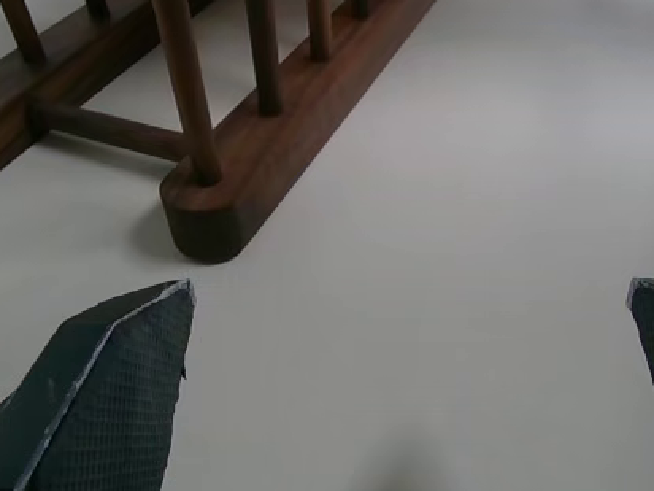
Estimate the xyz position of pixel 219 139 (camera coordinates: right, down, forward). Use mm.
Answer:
(-34, -34, 201)

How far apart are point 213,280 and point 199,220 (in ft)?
0.058

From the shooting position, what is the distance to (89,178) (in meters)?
0.215

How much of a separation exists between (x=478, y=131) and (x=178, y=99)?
111mm

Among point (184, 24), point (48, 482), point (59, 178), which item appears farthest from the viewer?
point (59, 178)

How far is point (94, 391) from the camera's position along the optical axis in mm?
69

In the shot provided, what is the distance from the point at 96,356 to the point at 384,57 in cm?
21.8

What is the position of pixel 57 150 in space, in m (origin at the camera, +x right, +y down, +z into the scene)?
(-0.096, -0.034, 0.228)

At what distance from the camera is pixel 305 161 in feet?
0.706

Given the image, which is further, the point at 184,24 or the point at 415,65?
the point at 415,65

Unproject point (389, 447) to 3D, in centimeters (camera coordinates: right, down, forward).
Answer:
(1.4, 4.5, 13.9)

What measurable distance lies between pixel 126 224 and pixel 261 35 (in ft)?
0.236

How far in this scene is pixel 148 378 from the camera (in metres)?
0.084

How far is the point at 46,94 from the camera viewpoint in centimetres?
23.4

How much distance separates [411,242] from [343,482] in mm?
78

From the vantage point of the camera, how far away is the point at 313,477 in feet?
0.441

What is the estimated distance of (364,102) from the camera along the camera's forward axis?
244mm

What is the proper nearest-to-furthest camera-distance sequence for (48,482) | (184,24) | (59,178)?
(48,482)
(184,24)
(59,178)

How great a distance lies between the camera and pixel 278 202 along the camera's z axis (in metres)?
0.202

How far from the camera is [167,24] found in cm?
15.8

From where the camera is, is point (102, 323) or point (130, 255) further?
point (130, 255)

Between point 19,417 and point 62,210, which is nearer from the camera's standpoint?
point 19,417

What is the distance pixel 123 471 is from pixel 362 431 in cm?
7.7
